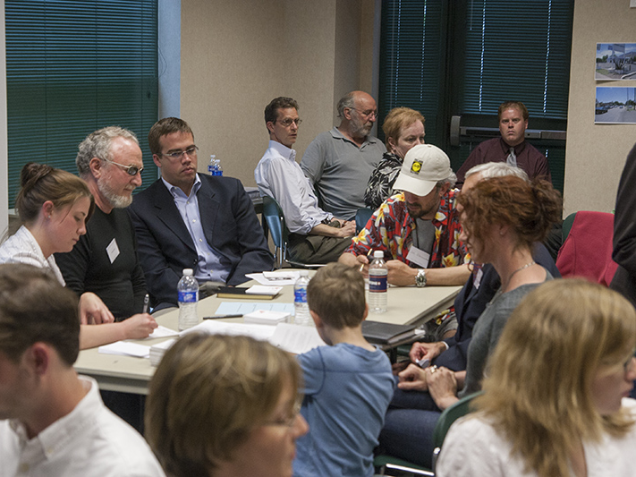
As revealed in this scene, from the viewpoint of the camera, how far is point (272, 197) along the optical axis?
5694 millimetres

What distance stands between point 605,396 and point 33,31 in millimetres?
4703

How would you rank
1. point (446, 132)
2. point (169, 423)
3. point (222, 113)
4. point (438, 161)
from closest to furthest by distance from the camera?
point (169, 423)
point (438, 161)
point (222, 113)
point (446, 132)

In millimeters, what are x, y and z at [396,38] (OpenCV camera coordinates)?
(828, -2108, 8071)

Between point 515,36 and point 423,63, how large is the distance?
95cm

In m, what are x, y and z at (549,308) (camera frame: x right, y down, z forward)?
(0.42, 0.13, 1.40)

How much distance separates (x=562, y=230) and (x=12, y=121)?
375cm

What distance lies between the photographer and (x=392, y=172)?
17.8 ft

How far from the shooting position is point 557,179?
7.70 meters

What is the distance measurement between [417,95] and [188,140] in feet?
14.1

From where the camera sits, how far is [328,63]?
298 inches

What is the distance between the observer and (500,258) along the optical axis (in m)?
2.44

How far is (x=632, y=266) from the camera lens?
2338 mm

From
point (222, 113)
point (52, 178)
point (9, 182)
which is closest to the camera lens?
point (52, 178)

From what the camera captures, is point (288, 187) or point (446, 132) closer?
point (288, 187)

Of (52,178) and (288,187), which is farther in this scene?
(288,187)

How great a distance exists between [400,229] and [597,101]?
3859mm

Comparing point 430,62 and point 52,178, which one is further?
point 430,62

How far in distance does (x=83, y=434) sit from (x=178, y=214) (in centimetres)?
299

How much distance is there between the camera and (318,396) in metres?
2.19

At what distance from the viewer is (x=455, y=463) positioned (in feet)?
4.79

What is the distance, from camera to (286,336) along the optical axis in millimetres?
2721

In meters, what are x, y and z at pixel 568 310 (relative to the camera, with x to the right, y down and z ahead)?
(0.45, 0.13, 1.38)
